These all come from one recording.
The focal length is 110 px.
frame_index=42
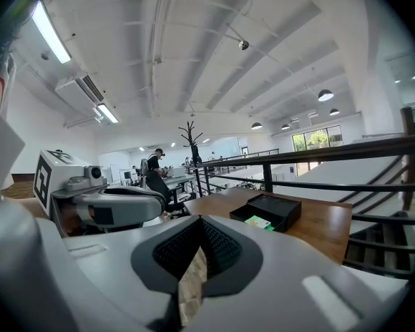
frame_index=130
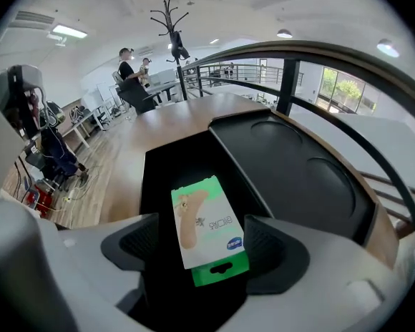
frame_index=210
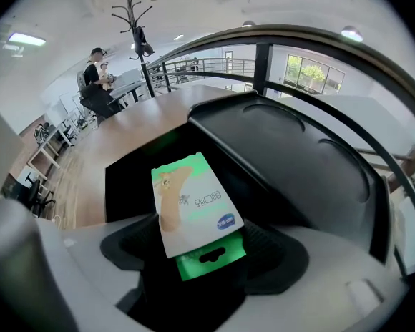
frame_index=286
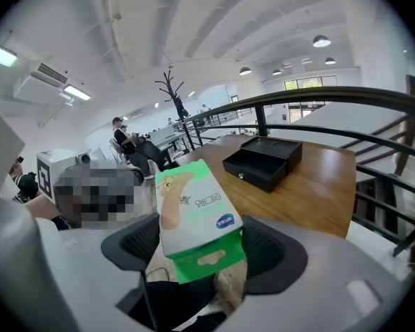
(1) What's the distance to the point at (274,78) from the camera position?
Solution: Around 4.39 m
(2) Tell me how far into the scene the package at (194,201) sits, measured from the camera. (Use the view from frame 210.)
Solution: Around 0.09 m
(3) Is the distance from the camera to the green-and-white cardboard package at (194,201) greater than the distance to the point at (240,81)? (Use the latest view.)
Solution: No
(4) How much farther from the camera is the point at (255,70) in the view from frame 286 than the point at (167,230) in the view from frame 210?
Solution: 4.21 m
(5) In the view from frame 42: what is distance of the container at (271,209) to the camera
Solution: Around 0.45 m
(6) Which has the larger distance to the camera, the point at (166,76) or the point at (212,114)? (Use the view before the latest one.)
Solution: The point at (166,76)
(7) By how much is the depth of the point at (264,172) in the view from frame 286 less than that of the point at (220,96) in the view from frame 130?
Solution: 0.18 m
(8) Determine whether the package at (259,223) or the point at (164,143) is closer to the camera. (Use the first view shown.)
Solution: The package at (259,223)
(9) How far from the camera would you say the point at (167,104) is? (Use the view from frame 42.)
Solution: Around 3.80 m
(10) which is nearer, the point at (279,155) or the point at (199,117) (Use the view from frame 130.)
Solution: The point at (279,155)
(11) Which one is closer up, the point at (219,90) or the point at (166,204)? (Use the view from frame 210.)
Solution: The point at (166,204)
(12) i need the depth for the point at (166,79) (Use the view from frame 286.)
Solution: Around 1.24 m
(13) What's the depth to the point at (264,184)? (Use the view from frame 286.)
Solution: Around 0.33 m
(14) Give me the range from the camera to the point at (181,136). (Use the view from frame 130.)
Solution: Around 0.31 m
